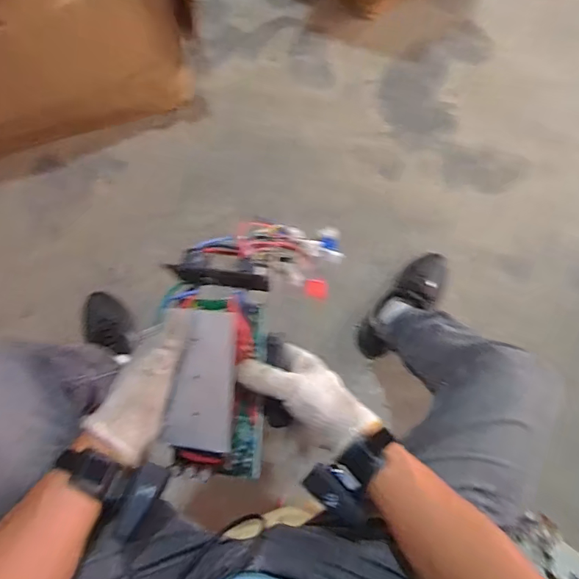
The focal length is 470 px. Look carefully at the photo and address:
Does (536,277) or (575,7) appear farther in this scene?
(575,7)

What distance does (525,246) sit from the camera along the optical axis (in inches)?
42.78

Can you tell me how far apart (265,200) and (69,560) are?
86.8 cm

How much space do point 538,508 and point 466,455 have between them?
57.8 cm

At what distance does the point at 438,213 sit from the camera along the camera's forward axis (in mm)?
1112

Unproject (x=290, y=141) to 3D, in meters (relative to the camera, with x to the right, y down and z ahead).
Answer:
(0.003, -0.366, 1.150)

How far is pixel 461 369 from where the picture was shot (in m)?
0.59

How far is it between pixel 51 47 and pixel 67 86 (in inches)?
3.67

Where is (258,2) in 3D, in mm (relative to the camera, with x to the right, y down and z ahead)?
(-89, -817, 1322)

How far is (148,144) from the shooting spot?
1.12 metres

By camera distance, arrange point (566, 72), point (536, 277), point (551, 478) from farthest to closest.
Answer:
point (566, 72)
point (536, 277)
point (551, 478)

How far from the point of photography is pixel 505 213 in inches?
43.48

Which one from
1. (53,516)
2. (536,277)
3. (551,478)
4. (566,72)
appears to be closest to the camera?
(53,516)

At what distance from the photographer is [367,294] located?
1.02 metres

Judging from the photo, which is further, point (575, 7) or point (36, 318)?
point (575, 7)

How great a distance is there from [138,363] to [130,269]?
2.130ft

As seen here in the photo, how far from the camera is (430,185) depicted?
1121 millimetres

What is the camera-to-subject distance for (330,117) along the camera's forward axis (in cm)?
115.9

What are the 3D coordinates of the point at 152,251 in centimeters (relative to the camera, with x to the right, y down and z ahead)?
(-32.3, -8.9, 109.8)

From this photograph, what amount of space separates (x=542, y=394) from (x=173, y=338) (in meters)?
0.43

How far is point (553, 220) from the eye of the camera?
109.7 centimetres

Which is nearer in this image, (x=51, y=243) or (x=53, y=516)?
(x=53, y=516)

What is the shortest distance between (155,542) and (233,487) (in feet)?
1.43
